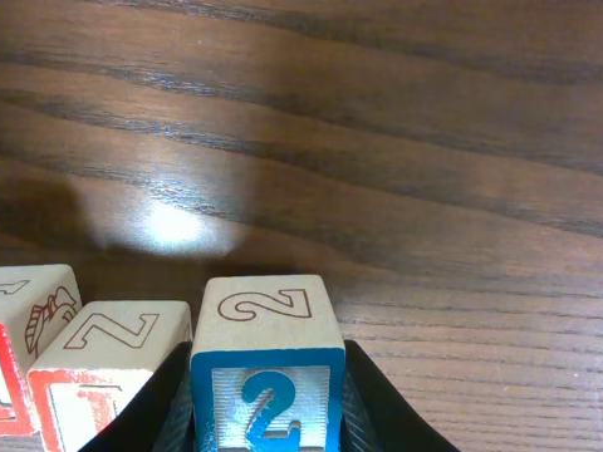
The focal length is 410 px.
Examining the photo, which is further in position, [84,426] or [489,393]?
[489,393]

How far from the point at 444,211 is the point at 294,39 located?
0.057 m

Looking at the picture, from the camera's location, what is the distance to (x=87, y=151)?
9.8 cm

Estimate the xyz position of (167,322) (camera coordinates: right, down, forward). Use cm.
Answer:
(-3.4, 2.4, 10.0)

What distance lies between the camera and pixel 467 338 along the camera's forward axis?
12.1cm

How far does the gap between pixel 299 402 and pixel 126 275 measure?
60 mm

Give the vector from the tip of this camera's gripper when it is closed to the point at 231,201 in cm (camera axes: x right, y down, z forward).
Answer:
(-0.8, -4.1, 1.0)

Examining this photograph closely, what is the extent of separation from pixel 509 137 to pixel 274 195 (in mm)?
59

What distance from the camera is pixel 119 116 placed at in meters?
0.096

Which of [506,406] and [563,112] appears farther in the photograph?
[506,406]

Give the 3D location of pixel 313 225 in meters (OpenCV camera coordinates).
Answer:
(0.003, 0.000, 0.107)

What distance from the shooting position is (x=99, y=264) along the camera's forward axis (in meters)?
0.107

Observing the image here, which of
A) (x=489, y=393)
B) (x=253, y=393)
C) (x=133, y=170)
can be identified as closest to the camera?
(x=253, y=393)

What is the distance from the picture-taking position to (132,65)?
0.304ft

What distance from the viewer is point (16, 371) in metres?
0.082

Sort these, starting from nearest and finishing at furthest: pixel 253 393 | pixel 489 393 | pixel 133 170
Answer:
pixel 253 393 → pixel 133 170 → pixel 489 393

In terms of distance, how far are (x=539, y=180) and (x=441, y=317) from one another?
0.142 feet

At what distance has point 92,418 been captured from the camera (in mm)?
86

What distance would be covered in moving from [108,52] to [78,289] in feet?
0.210

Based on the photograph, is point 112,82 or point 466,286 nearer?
point 112,82

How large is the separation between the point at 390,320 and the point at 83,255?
0.087 m

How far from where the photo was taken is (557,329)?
121mm

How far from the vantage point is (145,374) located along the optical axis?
84 millimetres

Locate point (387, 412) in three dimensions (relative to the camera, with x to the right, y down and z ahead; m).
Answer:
(0.013, 0.029, 0.064)

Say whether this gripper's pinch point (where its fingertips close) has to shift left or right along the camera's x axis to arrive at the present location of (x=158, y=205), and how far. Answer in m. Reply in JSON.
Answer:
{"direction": "left", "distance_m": 0.028}

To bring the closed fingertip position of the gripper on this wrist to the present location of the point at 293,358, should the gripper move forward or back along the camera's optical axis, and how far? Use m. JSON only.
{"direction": "back", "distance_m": 0.017}

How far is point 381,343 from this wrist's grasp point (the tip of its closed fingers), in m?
0.041
